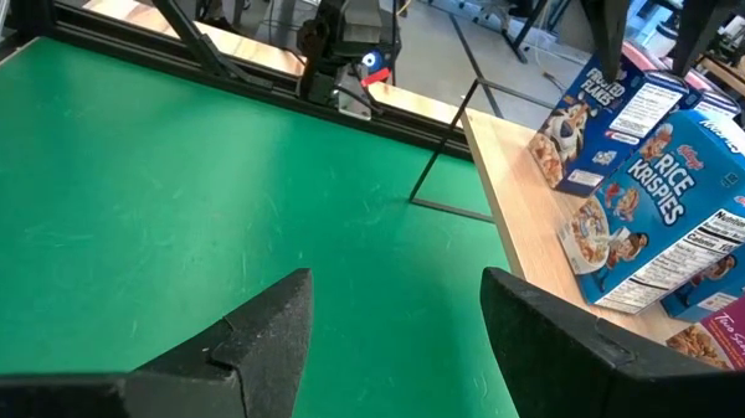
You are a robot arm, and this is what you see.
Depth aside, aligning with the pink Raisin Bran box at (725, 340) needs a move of 19cm to the right and 9cm down.
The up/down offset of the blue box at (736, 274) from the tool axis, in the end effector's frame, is 7cm down.
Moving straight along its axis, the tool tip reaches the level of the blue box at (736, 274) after 14cm.
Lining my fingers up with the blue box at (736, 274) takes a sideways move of 24cm to the right.
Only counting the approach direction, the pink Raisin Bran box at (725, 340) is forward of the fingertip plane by 9cm.
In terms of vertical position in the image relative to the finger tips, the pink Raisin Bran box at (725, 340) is further down.
